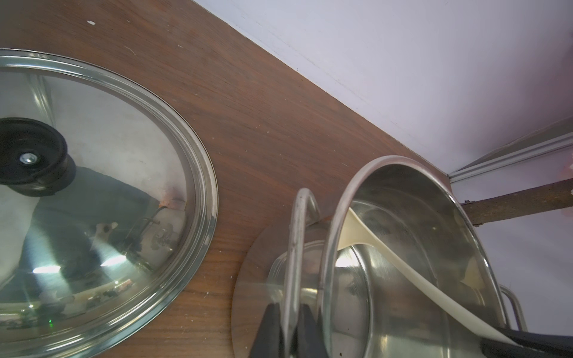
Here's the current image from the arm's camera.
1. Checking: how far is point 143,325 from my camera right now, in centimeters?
Roughly 18.0cm.
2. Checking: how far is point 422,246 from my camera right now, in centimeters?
Approximately 24.7cm.
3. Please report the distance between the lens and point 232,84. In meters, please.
I'd estimate 0.335m.
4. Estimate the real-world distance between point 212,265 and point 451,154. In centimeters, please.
About 77.2cm, straight-line.
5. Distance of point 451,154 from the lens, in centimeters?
65.1cm or so.
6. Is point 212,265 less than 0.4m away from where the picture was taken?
yep
